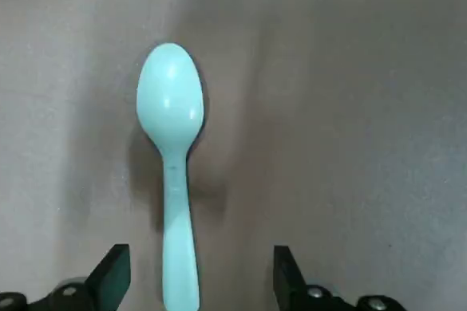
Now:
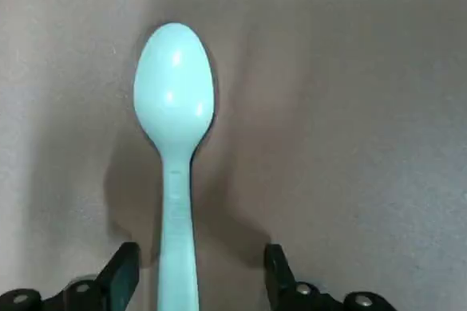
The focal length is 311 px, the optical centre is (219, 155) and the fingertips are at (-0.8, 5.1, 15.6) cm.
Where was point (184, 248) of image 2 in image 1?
[184, 231]
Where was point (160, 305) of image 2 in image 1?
[164, 281]
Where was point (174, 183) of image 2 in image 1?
[173, 177]
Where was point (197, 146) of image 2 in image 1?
[191, 146]
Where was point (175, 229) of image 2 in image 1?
[175, 215]
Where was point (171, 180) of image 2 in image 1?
[170, 175]
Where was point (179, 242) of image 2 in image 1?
[179, 226]
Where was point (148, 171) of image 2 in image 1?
[151, 167]
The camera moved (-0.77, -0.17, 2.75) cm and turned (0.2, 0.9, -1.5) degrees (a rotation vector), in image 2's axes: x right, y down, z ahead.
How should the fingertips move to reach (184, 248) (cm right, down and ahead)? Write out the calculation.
In image 1: (184, 231)
Lens distortion: small
Corrected for the turn = (184, 231) rotated by (-0.2, -0.9, 1.5) degrees = (177, 231)
Disparity in y = 231 - 248 = -17 px
Pixels from centre = 231 - 155 = 76 px
Depth = (focal length * move down - pixels from centre * move ahead) / disparity = (311 * (-0.17) - 76 * 2.75) / (-17) = (-52.87 - 209) / (-17) = -261.87 / (-17) = 15.4 cm
Right of the camera = (x - centre x) * depth / focal length = (184 - 219) * 15.4 / 311 = -1.7 cm
Down from the camera = (y - centre y) * depth / focal length = (248 - 155) * 15.4 / 311 = 4.6 cm
Offset = (right, down, depth) - fingertips = (-1.7, 4.6, 15.4) - (-0.8, 5.1, 15.6) = (-0.9, -0.5, -0.2) cm
Would closing now pinch that exact spot? yes
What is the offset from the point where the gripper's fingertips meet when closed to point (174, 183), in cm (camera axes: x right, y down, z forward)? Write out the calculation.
In image 1: (173, 177)
Lens distortion: small
Corrected for the turn = (173, 177) rotated by (-0.2, -0.9, 1.5) degrees = (167, 177)
Disparity in x = 167 - 174 = -7 px, too small to triangulate
Depth: about 13.8 cm
Right of the camera = (x - centre x) * depth / focal length = (174 - 219) * 13.8 / 311 = -2.0 cm
Down from the camera = (y - centre y) * depth / focal length = (183 - 155) * 13.8 / 311 = 1.2 cm
Offset = (right, down, depth) - fingertips = (-2.0, 1.2, 13.8) - (-0.8, 5.1, 15.6) = (-1.2, -3.9, -1.8) cm
Would closing now pinch that exact spot? no
